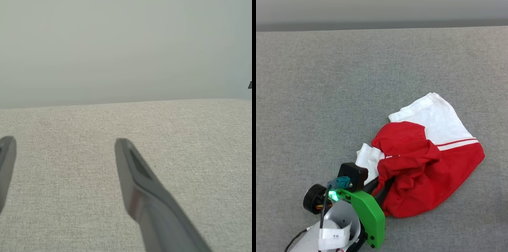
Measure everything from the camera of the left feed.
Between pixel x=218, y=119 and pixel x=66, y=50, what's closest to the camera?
pixel x=218, y=119
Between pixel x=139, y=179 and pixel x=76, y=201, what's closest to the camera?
pixel x=139, y=179
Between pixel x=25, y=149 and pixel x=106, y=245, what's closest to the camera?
pixel x=106, y=245
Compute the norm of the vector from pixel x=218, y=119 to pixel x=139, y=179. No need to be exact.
36cm
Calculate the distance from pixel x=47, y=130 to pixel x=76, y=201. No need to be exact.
14cm
